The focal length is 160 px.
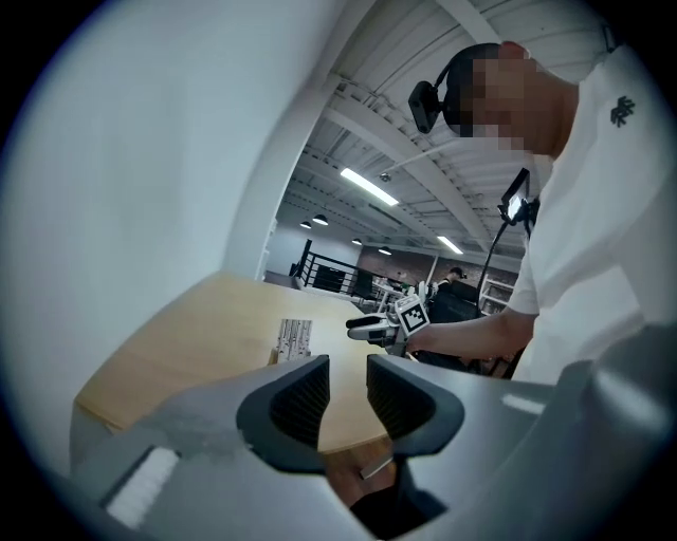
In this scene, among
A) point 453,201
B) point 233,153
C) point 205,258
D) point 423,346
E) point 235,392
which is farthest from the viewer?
point 453,201

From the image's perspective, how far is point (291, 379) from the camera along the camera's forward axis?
2.74 inches

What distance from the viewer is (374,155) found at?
2338 mm

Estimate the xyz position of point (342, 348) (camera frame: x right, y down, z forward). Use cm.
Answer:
(0.5, 29.1, 58.2)

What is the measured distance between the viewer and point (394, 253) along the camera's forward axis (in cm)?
460.0

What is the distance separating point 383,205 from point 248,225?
3.476m

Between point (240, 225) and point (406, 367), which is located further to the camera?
point (240, 225)

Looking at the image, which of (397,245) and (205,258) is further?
(397,245)

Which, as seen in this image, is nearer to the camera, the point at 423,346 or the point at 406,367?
the point at 406,367

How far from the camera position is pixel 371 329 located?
364 millimetres

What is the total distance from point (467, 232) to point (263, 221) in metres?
4.512

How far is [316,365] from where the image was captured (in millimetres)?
90

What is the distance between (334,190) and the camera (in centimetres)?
409.3

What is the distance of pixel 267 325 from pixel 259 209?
0.966 m

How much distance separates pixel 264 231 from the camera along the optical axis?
117.5 centimetres

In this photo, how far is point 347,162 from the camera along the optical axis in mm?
2795

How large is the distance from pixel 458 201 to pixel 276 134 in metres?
2.983

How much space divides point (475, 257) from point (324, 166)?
14.926ft

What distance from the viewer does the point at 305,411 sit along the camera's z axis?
2.82 inches

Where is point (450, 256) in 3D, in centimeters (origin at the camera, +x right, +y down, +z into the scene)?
(314.6, -48.1, 408.1)

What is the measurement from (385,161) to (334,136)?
3.098 feet

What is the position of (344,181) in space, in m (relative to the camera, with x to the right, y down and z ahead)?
(0.079, -2.127, 3.400)

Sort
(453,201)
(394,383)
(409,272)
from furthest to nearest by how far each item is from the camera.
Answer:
(409,272)
(453,201)
(394,383)
